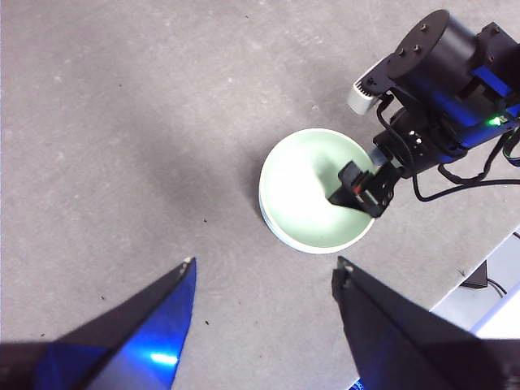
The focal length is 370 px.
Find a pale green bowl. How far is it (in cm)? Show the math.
Location: (298, 178)
Edge pixels: (315, 253), (317, 128)
Span in the image = √((317 - 315)² + (253 - 128)²) = 125 px
Real span ≈ 14.3 cm
Depth = focal length × real span / span in the image = 370 × 14.3 / 125 = 42.3 cm
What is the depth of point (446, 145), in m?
0.339
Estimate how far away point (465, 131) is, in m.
0.319
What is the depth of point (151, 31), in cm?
57.5
